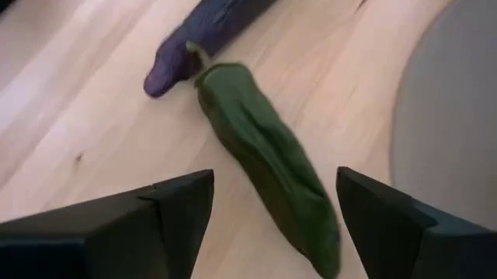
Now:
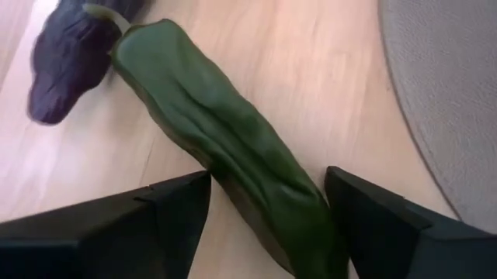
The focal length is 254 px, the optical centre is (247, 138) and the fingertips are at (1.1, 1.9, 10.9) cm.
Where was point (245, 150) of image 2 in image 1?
[281, 163]
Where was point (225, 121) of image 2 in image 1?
[276, 139]
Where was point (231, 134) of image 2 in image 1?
[277, 149]
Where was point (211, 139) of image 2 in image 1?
[261, 149]
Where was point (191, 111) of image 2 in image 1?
[250, 127]
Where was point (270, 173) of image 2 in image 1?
[298, 179]
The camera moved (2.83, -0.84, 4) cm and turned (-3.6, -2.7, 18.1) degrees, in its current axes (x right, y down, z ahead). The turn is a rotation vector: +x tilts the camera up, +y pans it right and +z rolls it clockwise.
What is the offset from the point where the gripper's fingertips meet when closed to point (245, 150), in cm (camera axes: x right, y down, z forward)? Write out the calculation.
Same point in image 1: (281, 163)
Lens distortion: small
Without the rotation = (281, 163) rotated by (3.6, 2.7, -18.1) degrees = (297, 134)
Shift in x = 297 − 245 = 52 px
Pixels from centre = 297 − 247 = 50 px
Depth = (focal length × move right − pixels from centre × move ahead) / shift = (254 × 2.83 − 50 × 4) / 52 = (718.82 − 200) / 52 = 518.82 / 52 = 10.0 cm
Right of the camera = (x − centre x) × depth / focal length = (245 − 247) × 10.0 / 254 = -0.1 cm
Down from the camera = (y − centre y) × depth / focal length = (150 − 138) × 10.0 / 254 = 0.5 cm
From the fingertips = (right, down, depth) − fingertips = (-0.1, 0.5, 10.0) − (1.1, 1.9, 10.9) = (-1.2, -1.4, -0.9) cm
Would closing now pinch that exact spot? maybe
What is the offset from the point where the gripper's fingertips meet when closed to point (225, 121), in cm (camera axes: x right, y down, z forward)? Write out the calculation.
Same point in image 1: (276, 139)
Lens distortion: small
Without the rotation = (276, 139) rotated by (3.6, 2.7, -18.1) degrees = (284, 112)
Shift in x = 284 − 225 = 59 px
Pixels from centre = 284 − 247 = 37 px
Depth = (focal length × move right − pixels from centre × move ahead) / shift = (254 × 2.83 − 37 × 4) / 59 = (718.82 − 148) / 59 = 570.82 / 59 = 9.7 cm
Right of the camera = (x − centre x) × depth / focal length = (225 − 247) × 9.7 / 254 = -0.8 cm
Down from the camera = (y − centre y) × depth / focal length = (121 − 138) × 9.7 / 254 = -0.6 cm
From the fingertips = (right, down, depth) − fingertips = (-0.8, -0.6, 9.7) − (1.1, 1.9, 10.9) = (-1.9, -2.5, -1.2) cm
Would closing now pinch that exact spot? no
